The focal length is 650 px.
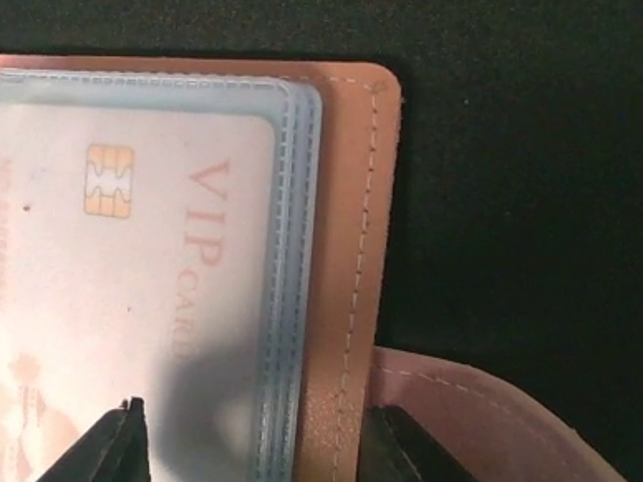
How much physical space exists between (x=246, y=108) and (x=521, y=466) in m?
0.062

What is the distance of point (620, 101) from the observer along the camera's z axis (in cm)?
8.9

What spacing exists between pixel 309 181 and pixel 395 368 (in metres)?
0.030

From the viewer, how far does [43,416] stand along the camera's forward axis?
107 millimetres

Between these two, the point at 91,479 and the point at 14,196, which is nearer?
the point at 91,479

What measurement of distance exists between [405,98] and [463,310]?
0.032m

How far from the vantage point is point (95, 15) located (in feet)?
0.356

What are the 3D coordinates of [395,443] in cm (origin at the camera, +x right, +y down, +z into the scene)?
(0.9, 2.5, 8.3)

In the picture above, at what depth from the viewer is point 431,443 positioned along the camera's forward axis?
83mm

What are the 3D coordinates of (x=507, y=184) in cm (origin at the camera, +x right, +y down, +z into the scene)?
(2.5, -0.8, 9.4)

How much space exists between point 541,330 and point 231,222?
4.6cm

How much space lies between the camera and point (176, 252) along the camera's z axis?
0.097 metres

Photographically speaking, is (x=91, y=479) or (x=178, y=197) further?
(x=178, y=197)

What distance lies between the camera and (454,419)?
95 mm

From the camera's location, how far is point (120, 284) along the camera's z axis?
0.100 metres

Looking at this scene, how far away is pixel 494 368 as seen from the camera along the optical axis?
9.6 cm

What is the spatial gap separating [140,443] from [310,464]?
0.084 feet

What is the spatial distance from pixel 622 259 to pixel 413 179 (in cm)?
2.9

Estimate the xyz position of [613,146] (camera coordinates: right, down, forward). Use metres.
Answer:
(0.038, -0.013, 0.090)

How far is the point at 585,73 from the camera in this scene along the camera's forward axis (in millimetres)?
90

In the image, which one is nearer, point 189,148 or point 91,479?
point 91,479
